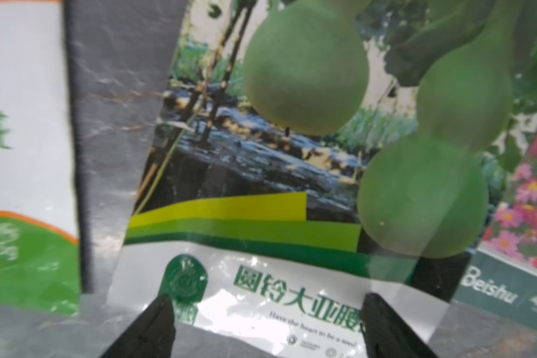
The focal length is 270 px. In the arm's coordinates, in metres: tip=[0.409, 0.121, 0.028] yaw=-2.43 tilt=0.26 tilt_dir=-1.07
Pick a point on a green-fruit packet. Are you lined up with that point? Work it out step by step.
Green-fruit packet: pixel (308, 82)
Where the gripper would land: (270, 294)
Offset right in the picture: about 0.012 m
Offset up in the picture: about 0.072 m
Picture right, in the arm's axes = (cos(yaw), sin(yaw)) = (cos(-2.43), sin(-2.43)) = (-0.757, -0.653)
Picture up, in the arm's axes = (-sin(yaw), cos(yaw)) = (0.653, -0.757)
Move = offset right * picture right + offset up * picture up = 0.012 * (-0.757, -0.653) + 0.072 * (0.653, -0.757) = (0.038, -0.062) m
New position = tip + move = (0.409, 0.121) + (0.038, -0.062) = (0.447, 0.059) m
Length of the move = sqrt(0.038^2 + (-0.062)^2) = 0.073 m
Lined up (within 0.02 m)? 0.073 >= 0.02, so no
